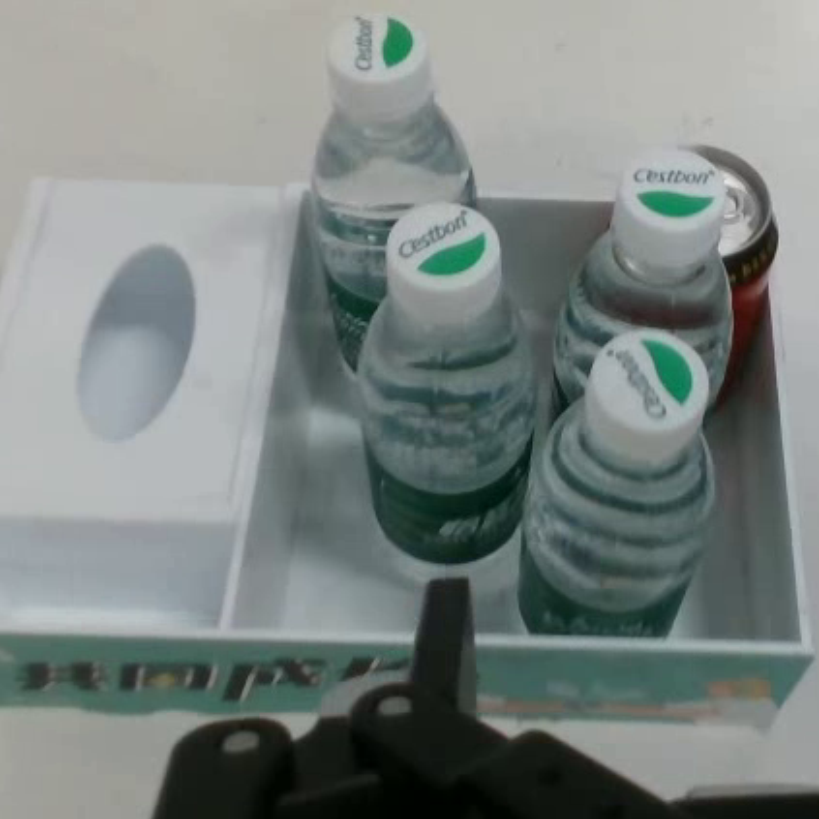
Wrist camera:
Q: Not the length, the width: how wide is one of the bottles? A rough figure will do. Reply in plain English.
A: About 2 in across.
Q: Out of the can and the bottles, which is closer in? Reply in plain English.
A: Pretty sure it's the bottles.
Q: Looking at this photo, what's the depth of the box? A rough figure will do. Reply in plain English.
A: 16 in or so.
